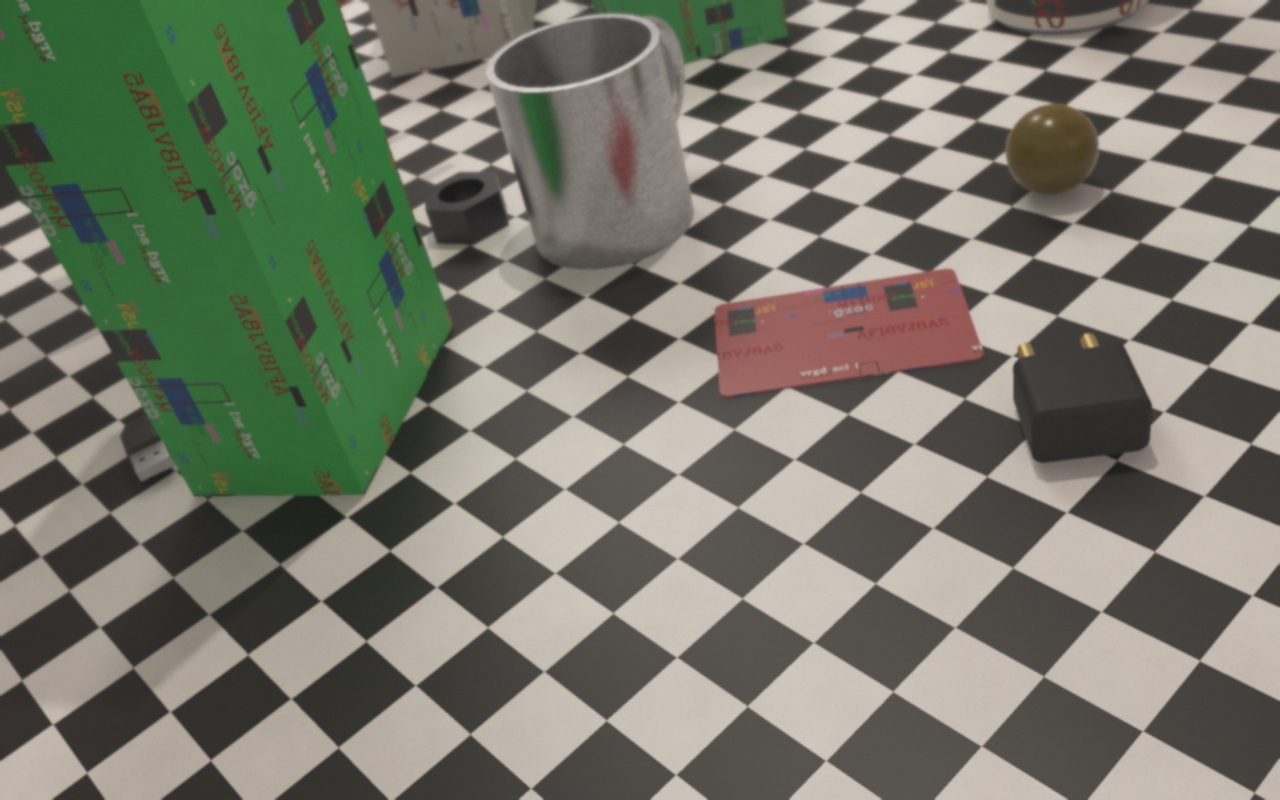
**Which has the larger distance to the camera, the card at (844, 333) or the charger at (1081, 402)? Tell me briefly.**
The card is the farther one.

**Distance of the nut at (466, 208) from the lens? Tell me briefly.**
Approximately 51.3 cm.

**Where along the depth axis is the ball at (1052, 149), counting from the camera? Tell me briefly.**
44.3 cm or so.

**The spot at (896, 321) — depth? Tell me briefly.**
The spot at (896, 321) sits about 42.1 cm away.

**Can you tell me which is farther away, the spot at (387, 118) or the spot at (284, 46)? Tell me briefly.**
My answer is the spot at (387, 118).

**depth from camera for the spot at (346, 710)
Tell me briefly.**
33.5 cm.

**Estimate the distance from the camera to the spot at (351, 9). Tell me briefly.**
Depth: 79.8 cm.

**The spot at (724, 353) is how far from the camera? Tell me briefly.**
42.6 cm.

